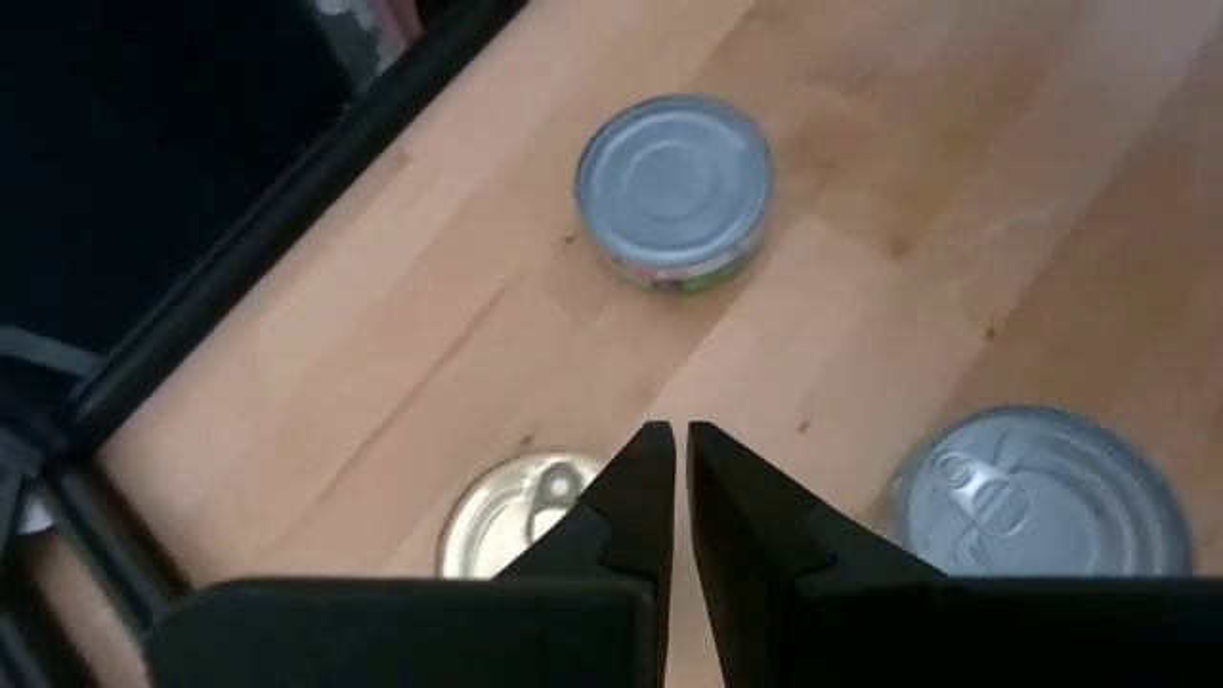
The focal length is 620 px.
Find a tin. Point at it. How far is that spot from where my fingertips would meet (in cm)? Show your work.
Where the fingertips would meet: pixel (674, 458), depth ≈ 11.0 cm
Tin: pixel (673, 188), depth ≈ 27.2 cm
Ahead = object depth - fingertip depth = 27.2 - 11.0 = 16.2 cm
Right of the fingertips ≈ 1.5 cm
Down from the fingertips ≈ -9.0 cm
Total distance = √(ahead² + right² + down²) = √(16.2² + 1.5² + (-9.0)²) = 18.6 cm
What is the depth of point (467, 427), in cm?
28.9
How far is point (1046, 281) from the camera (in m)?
0.261
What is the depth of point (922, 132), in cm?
29.3
